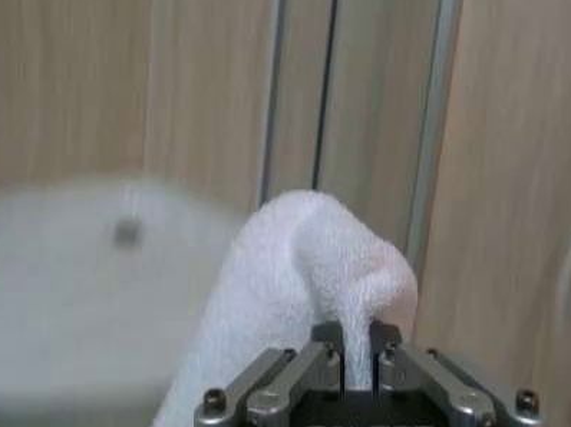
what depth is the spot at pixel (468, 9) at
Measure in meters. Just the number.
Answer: 0.691
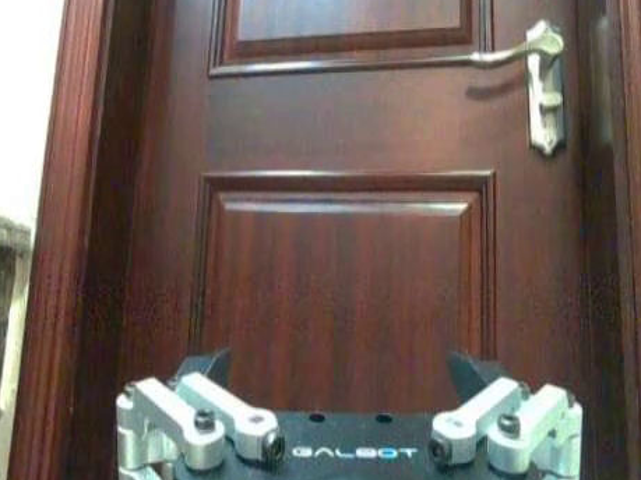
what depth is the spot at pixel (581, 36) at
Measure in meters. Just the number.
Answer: 0.614
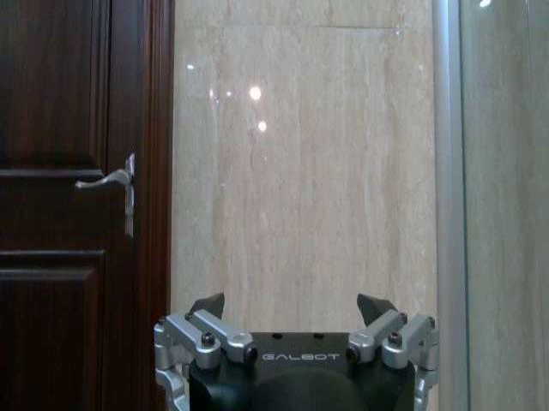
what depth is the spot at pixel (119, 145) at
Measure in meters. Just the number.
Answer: 0.627
